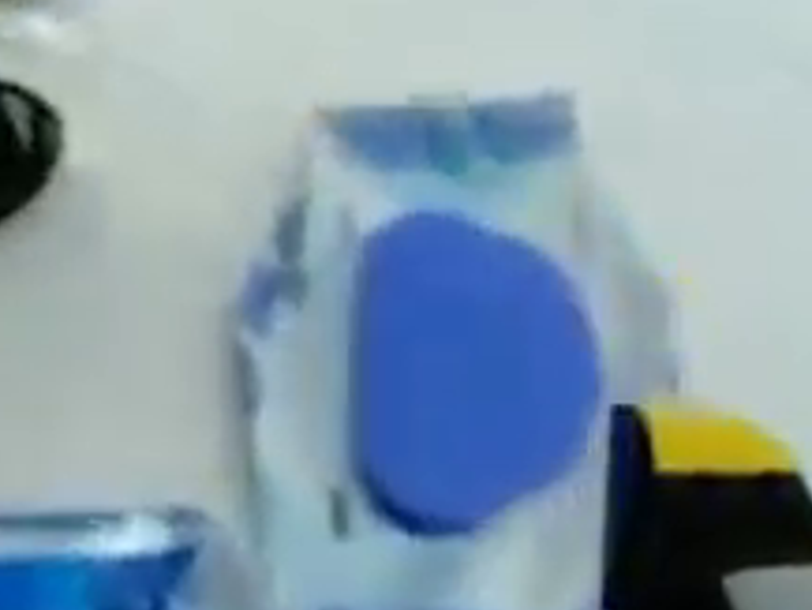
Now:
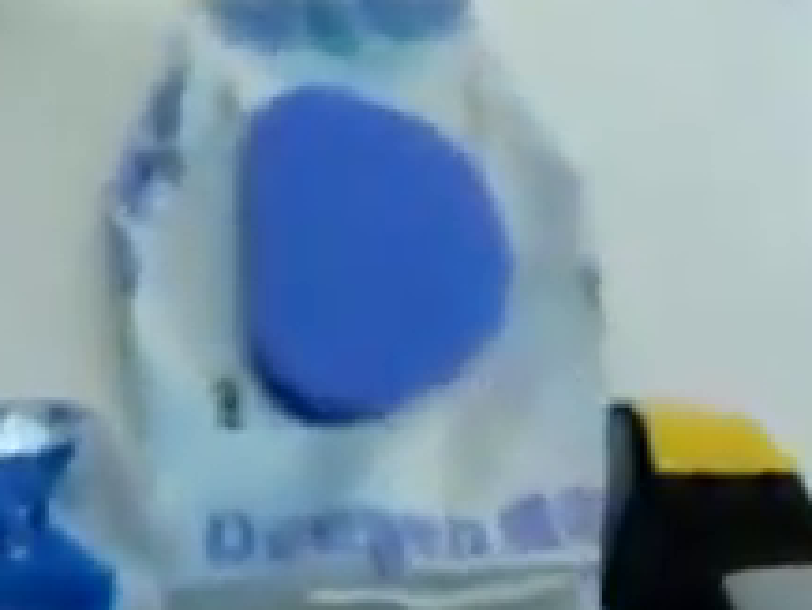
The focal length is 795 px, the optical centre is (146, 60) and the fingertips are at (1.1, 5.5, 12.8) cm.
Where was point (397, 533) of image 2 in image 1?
out of view
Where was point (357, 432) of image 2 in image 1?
[452, 543]
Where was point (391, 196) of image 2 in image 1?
[494, 317]
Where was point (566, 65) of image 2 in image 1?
[664, 179]
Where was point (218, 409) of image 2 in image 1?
[329, 519]
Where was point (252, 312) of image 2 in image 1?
[361, 427]
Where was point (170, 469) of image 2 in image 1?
[284, 573]
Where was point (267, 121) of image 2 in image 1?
[383, 243]
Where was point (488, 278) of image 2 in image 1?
[580, 395]
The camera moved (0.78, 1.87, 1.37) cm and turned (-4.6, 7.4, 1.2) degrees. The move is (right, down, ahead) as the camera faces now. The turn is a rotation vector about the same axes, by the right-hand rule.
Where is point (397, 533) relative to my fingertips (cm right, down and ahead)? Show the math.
Same point in image 1: out of view, so can't triangulate
Depth by eye ≈ 12.7 cm
Right of the camera ≈ 4.8 cm
Down from the camera ≈ 9.1 cm
Offset = (right, down, depth) - fingertips = (4.8, 9.1, 12.7) - (1.1, 5.5, 12.8) = (3.7, 3.6, -0.1) cm
If I closed now, would that point be between the fingertips? no
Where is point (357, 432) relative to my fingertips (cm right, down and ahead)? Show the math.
Same point in image 1: (452, 543)
Lens distortion: too large to triangulate
Depth by eye ≈ 15.9 cm
Right of the camera ≈ 4.7 cm
Down from the camera ≈ 8.3 cm
Offset = (right, down, depth) - fingertips = (4.7, 8.3, 15.9) - (1.1, 5.5, 12.8) = (3.6, 2.8, 3.1) cm
If I closed now, would that point be between the fingertips? no
